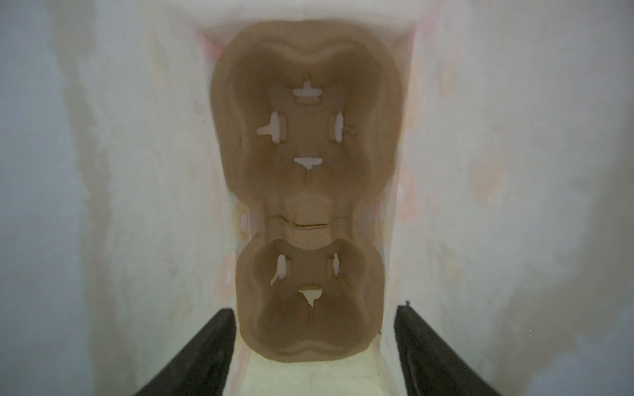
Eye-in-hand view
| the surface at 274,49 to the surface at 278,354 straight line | 13.1 cm |
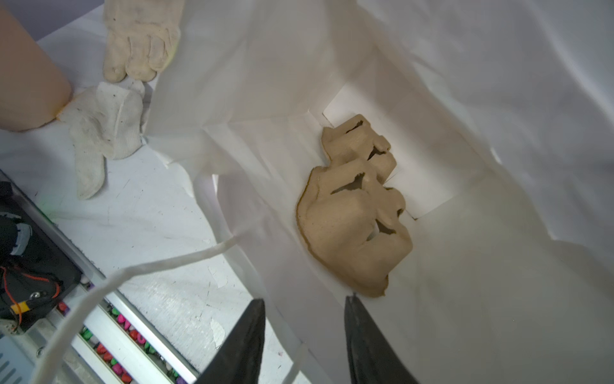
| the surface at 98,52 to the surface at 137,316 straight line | 39.8 cm |
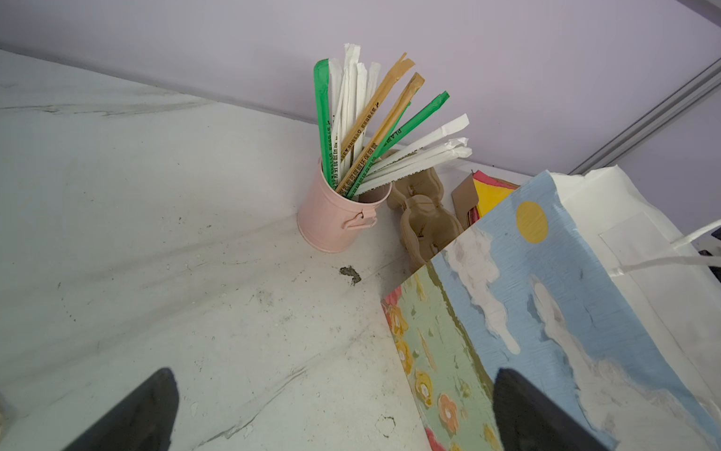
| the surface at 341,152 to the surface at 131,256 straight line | 26.5 cm |
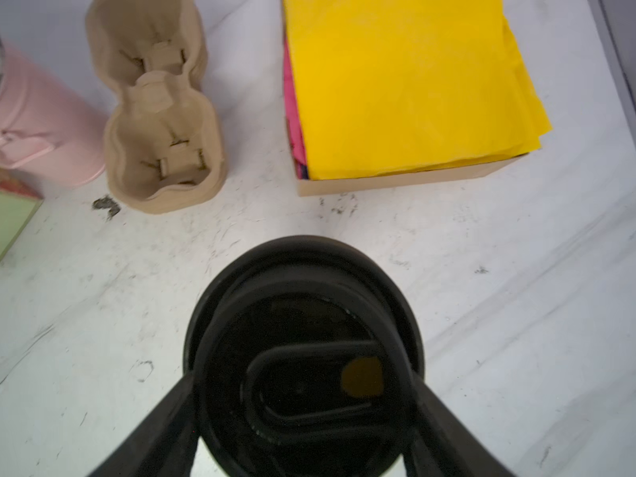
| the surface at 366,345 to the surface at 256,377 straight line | 3.7 cm |
